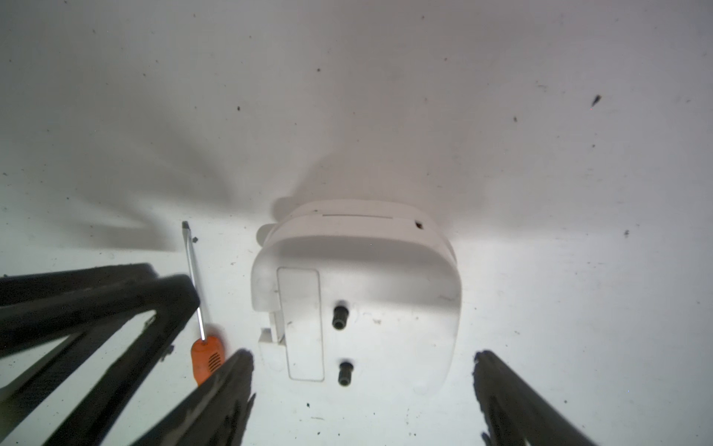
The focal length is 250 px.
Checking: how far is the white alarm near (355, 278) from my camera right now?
10.0 cm
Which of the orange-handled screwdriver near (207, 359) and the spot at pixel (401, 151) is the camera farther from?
The orange-handled screwdriver near (207, 359)
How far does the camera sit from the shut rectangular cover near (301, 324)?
11.0 cm
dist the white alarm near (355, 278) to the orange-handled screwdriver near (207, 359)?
12.6 cm
